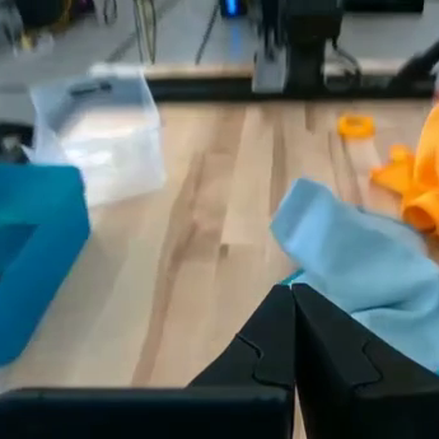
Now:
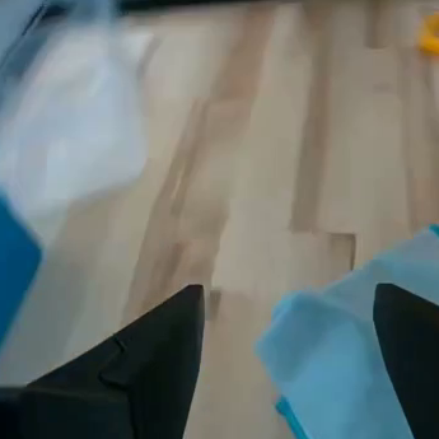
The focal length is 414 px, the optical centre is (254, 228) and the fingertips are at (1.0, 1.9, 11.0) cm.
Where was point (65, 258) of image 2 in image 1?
[107, 235]
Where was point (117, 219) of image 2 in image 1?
[147, 212]
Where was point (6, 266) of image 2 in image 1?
[75, 227]
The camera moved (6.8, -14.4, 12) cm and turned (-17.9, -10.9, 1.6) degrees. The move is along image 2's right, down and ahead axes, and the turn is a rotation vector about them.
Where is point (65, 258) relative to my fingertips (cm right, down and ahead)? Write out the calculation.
Match in image 1: (107, 235)
Lens distortion: small
Corrected for the turn = (107, 235) rotated by (17.9, 10.9, -1.6) degrees = (186, 108)
Parallax in y = 108 - 258 = -150 px
Pixels from centre = 108 - 228 = -120 px
Depth = (focal length × move down - pixels from centre × move ahead) / parallax = (414 × (-14.4) - (-120) × 12) / (-150) = (-5961.6 - (-1440)) / (-150) = -4521.6 / (-150) = 30.1 cm
Right of the camera = (x - centre x) × depth / focal length = (65 - 254) × 30.1 / 414 = -13.7 cm
Down from the camera = (y - centre y) × depth / focal length = (258 - 228) × 30.1 / 414 = 2.2 cm
Offset = (right, down, depth) - fingertips = (-13.7, 2.2, 30.1) - (1.0, 1.9, 11.0) = (-14.7, 0.3, 19.1) cm
Between the fingers? no
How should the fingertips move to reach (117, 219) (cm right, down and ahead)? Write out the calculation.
Match in image 1: (147, 212)
Lens distortion: small
Corrected for the turn = (147, 212) rotated by (17.9, 10.9, -1.6) degrees = (222, 81)
Parallax in y = 81 - 219 = -138 px
Pixels from centre = 81 - 228 = -147 px
Depth = (focal length × move down - pixels from centre × move ahead) / parallax = (414 × (-14.4) - (-147) × 12) / (-138) = (-5961.6 - (-1764)) / (-138) = -4197.6 / (-138) = 30.4 cm
Right of the camera = (x - centre x) × depth / focal length = (117 - 254) × 30.4 / 414 = -10.1 cm
Down from the camera = (y - centre y) × depth / focal length = (219 - 228) × 30.4 / 414 = -0.7 cm
Offset = (right, down, depth) - fingertips = (-10.1, -0.7, 30.4) - (1.0, 1.9, 11.0) = (-11.1, -2.6, 19.4) cm
Between the fingers? no
